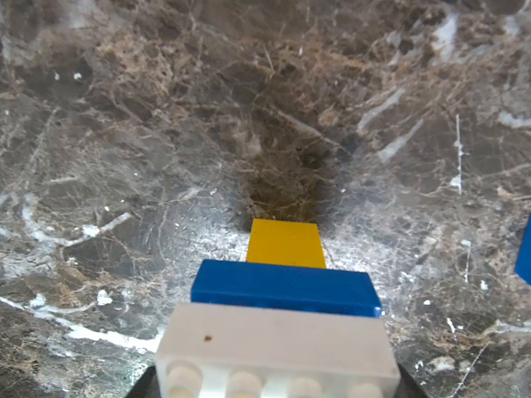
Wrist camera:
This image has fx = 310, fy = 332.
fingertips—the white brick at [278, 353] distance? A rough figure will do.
2 cm.
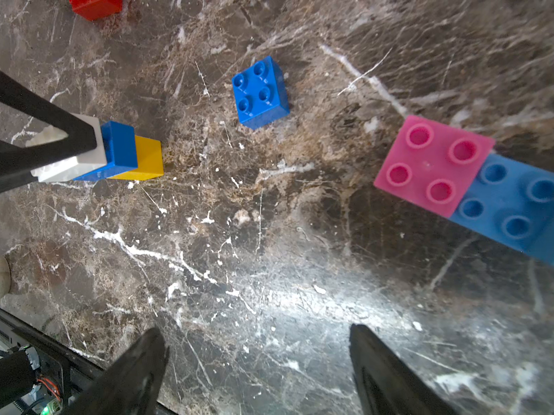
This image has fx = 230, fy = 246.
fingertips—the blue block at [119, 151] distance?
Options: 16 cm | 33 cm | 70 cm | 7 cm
16 cm
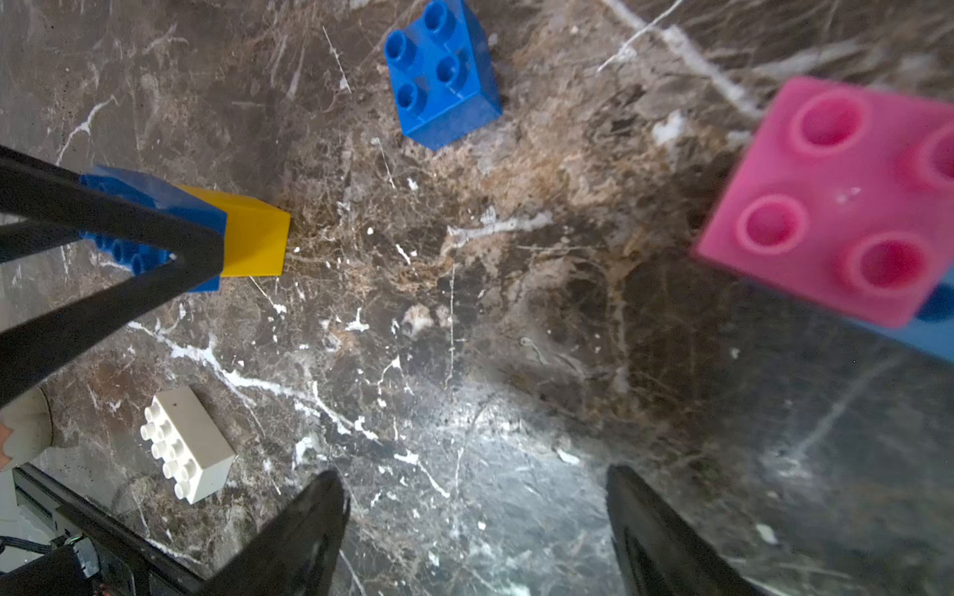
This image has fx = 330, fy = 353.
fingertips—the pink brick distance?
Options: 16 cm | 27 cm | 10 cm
10 cm
